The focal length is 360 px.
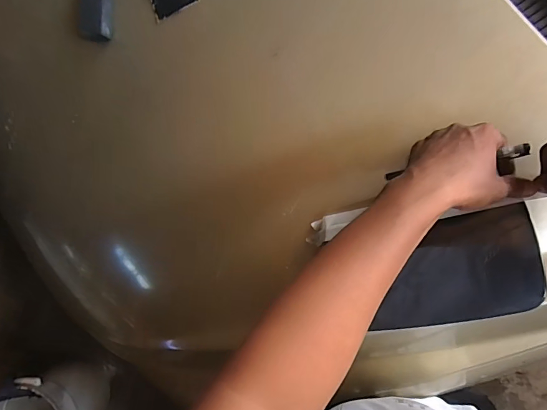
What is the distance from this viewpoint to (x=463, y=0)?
412mm

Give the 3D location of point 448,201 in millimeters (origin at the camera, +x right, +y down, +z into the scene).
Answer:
(153, -2, 312)

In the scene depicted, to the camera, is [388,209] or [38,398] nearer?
[388,209]

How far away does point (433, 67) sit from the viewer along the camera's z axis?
1.412 ft

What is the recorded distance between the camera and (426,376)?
0.522 metres

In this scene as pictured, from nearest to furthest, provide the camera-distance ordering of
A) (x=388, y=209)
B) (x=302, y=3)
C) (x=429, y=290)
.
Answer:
(x=388, y=209) → (x=302, y=3) → (x=429, y=290)

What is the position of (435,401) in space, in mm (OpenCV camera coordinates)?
(241, 294, 522)

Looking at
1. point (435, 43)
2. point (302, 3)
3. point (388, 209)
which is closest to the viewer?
point (388, 209)

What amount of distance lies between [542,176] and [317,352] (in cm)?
31.8

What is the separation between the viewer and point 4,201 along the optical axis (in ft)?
2.493

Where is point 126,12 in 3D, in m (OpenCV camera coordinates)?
(-0.207, -0.271, 0.515)

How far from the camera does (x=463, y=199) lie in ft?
1.040

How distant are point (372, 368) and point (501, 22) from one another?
47.6 centimetres

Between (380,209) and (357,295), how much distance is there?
8.1 cm

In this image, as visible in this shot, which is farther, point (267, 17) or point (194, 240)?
point (194, 240)

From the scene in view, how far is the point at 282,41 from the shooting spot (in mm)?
481

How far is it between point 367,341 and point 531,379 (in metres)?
1.108

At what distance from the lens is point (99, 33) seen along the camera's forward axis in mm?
522

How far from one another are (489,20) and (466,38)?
0.091ft

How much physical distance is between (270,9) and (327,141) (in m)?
0.190

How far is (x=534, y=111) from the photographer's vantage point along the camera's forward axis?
399 millimetres

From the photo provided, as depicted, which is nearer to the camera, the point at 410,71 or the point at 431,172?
the point at 431,172

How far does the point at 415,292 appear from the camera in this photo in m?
0.591
